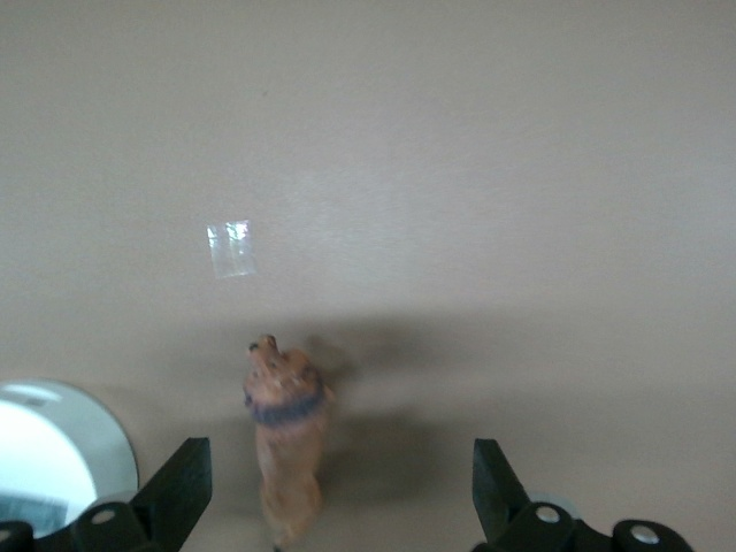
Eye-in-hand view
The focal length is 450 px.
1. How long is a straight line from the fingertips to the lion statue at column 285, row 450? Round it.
4 centimetres
